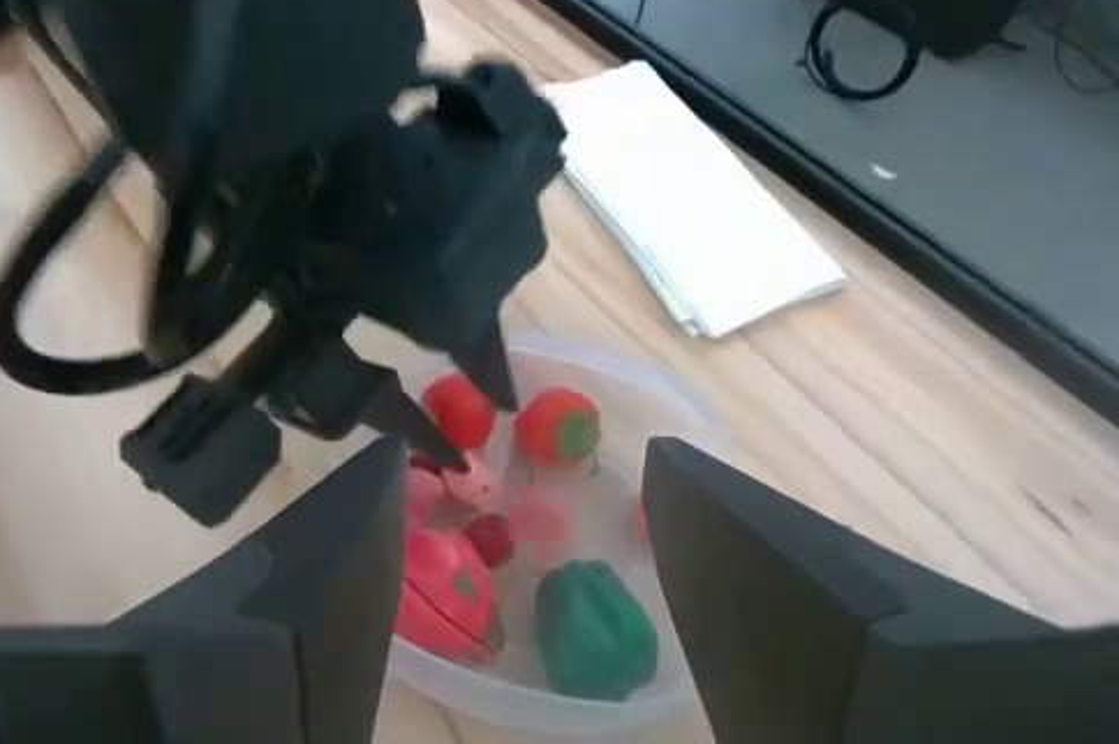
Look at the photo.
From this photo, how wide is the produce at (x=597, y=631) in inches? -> 1.8 inches.
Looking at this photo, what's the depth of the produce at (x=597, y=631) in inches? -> 11.2 inches.
